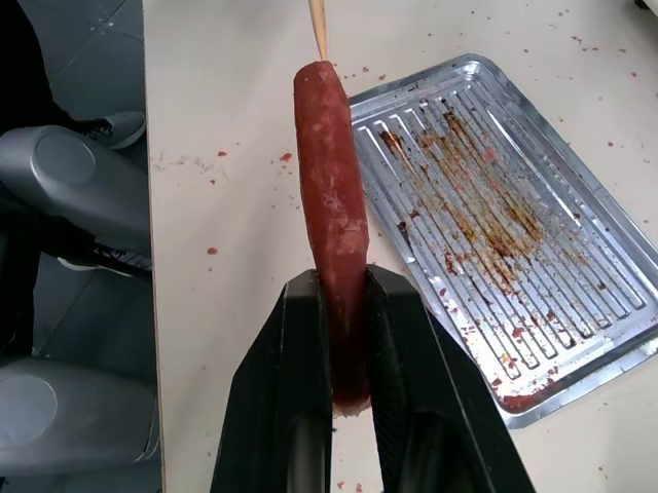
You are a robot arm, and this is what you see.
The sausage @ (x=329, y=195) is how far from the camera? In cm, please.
Depth: 9.3 cm.
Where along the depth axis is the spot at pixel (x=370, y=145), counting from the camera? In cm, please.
The depth is 27.2 cm.
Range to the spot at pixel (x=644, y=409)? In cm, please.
Maybe 21.4 cm.
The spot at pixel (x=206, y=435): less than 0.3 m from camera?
yes
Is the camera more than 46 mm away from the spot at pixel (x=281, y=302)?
yes
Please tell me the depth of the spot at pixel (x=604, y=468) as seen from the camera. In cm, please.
Estimated at 20.4 cm.
